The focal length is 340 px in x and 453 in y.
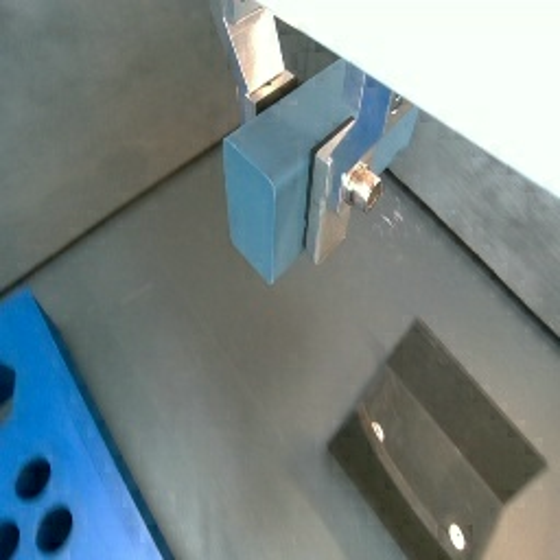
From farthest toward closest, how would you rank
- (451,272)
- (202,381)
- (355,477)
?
(451,272) > (202,381) > (355,477)

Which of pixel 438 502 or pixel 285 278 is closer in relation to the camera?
pixel 438 502

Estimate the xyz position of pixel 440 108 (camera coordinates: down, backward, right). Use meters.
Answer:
(-0.026, -0.069, 0.034)

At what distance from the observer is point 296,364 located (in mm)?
297

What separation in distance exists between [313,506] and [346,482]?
1.16 inches

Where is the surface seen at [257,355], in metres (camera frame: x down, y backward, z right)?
(0.047, -0.296, -0.014)

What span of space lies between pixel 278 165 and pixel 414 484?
9.21 inches

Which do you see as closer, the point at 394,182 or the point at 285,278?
the point at 285,278

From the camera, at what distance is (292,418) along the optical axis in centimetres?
27.8

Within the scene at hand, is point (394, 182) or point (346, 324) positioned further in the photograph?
point (394, 182)

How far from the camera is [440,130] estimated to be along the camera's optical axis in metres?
0.37

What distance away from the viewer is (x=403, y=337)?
0.953 feet

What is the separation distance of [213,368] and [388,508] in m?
0.15

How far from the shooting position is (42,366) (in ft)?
0.73

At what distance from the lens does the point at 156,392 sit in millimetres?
274

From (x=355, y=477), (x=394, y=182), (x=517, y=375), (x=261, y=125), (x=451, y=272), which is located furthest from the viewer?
(x=394, y=182)

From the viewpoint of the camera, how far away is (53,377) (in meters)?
0.22

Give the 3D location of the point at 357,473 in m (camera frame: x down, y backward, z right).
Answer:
(0.105, -0.250, 0.062)

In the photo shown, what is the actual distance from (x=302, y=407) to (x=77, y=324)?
0.646ft

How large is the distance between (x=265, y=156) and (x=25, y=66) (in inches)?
10.75

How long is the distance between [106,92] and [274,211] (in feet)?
0.89

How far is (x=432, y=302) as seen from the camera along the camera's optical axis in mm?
338

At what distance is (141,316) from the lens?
11.73 inches
